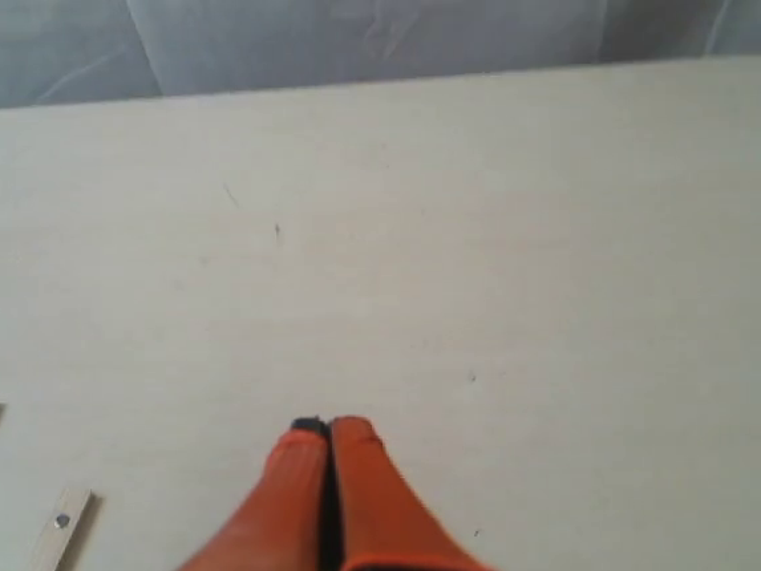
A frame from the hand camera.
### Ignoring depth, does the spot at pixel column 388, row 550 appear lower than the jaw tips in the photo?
yes

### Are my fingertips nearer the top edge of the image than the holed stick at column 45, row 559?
yes

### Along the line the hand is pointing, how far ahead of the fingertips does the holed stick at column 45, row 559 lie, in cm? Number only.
17.8

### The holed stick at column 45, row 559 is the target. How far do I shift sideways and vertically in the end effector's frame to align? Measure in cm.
left by 15.0; down by 18.3

